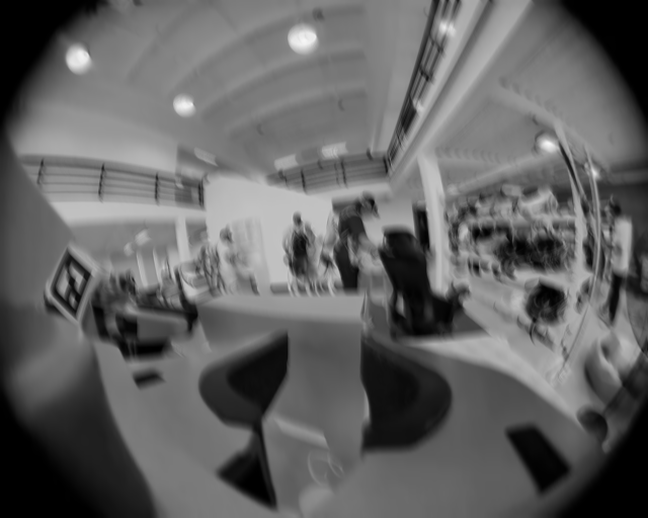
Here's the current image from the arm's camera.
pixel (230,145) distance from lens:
4.81 m
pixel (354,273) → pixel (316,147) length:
7.43 m
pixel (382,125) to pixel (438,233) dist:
4.73 m
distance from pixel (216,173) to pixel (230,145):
1.66 m
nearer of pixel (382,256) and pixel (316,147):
pixel (382,256)
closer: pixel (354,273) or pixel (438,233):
pixel (354,273)
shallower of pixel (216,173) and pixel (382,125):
pixel (382,125)
